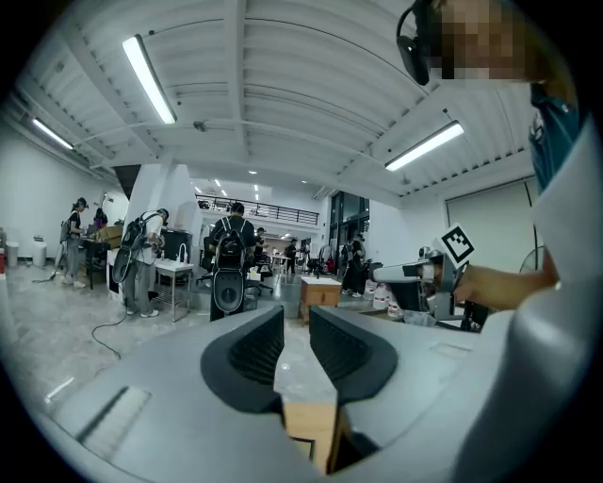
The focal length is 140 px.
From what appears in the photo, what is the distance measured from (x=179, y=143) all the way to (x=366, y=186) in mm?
3965

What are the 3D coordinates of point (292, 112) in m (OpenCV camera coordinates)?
(-0.068, -1.616, 1.446)

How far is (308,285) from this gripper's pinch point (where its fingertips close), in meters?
2.174

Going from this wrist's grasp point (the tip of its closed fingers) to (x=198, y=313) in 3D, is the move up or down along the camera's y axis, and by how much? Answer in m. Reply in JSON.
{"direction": "down", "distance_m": 1.162}

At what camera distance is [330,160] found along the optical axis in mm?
2398

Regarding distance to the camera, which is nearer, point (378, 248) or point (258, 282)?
point (258, 282)

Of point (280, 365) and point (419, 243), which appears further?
point (419, 243)

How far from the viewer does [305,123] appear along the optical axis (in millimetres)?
1601

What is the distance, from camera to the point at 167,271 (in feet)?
5.072

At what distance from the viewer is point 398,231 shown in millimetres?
3423

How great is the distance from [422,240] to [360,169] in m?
2.262

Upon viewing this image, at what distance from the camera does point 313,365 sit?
1238 mm

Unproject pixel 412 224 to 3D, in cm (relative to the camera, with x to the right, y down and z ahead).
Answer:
(288.2, -40.5, 301.2)

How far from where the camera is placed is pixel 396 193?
321.3 centimetres

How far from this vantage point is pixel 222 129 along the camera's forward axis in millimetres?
1712

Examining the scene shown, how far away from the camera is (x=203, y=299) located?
210.4 cm

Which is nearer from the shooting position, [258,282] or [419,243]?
[258,282]

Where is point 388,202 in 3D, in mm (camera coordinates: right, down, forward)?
(2308, -961, 3198)

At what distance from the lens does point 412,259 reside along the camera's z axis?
9.641 feet

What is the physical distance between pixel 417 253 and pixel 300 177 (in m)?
3.230

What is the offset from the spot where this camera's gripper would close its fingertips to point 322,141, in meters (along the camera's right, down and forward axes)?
(0.353, -1.485, 1.707)

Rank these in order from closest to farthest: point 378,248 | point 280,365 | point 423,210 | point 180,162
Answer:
1. point 280,365
2. point 180,162
3. point 423,210
4. point 378,248

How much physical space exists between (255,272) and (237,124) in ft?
7.248

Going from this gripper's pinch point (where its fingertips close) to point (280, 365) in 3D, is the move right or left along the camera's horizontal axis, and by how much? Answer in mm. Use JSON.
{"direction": "left", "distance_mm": 191}

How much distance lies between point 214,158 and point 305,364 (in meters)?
3.391

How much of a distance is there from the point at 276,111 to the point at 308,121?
437mm

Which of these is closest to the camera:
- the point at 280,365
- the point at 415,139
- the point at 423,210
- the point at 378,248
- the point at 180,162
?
the point at 280,365
